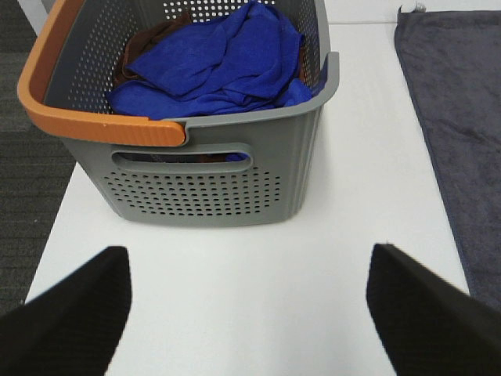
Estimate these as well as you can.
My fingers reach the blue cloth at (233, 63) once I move 0.01 metres to the left, 0.02 metres up and 0.43 metres forward.
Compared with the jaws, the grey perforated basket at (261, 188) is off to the right.
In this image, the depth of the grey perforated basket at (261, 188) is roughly 0.37 metres.
